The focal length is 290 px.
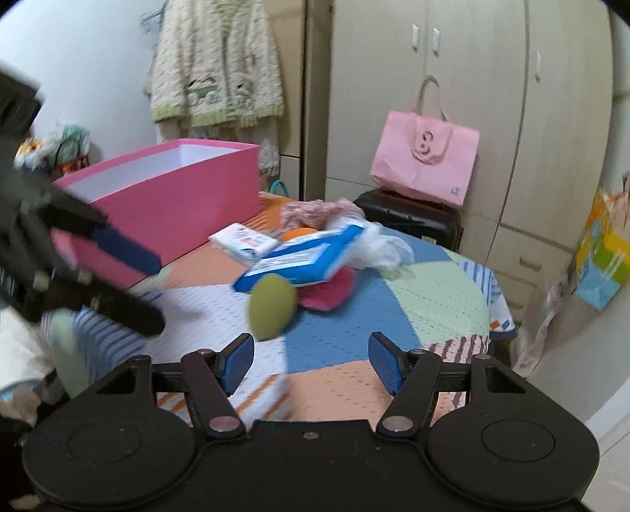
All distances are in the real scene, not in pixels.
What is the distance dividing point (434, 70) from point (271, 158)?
835 mm

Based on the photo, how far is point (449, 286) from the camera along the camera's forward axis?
0.314m

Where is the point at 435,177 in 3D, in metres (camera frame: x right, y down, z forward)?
(0.379, -0.292, 0.798)

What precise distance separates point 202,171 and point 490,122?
90.1cm

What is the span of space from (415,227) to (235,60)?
0.929 metres

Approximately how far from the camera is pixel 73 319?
9.57 inches

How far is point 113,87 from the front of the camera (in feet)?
3.322

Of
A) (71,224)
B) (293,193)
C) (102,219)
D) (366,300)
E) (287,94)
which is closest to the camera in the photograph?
(71,224)

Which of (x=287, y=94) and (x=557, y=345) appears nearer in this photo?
(x=557, y=345)

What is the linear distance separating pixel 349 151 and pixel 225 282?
2.974ft

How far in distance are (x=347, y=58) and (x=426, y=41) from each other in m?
0.299

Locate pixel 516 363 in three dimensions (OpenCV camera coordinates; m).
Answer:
(0.817, 0.356, 0.915)

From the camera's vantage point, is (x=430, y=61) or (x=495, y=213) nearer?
(x=430, y=61)

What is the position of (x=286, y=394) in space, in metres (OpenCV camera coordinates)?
(-0.017, 0.086, 0.197)

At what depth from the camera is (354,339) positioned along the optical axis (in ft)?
0.798

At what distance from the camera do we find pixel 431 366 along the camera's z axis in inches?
3.40

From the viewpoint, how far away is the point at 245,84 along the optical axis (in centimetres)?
99.0

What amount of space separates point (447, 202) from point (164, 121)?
3.292 feet

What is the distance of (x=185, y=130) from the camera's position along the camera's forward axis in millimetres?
966

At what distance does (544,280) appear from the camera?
855 millimetres

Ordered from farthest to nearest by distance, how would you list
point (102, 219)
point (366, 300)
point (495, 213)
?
point (495, 213) > point (366, 300) > point (102, 219)

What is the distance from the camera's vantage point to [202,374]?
0.081 m
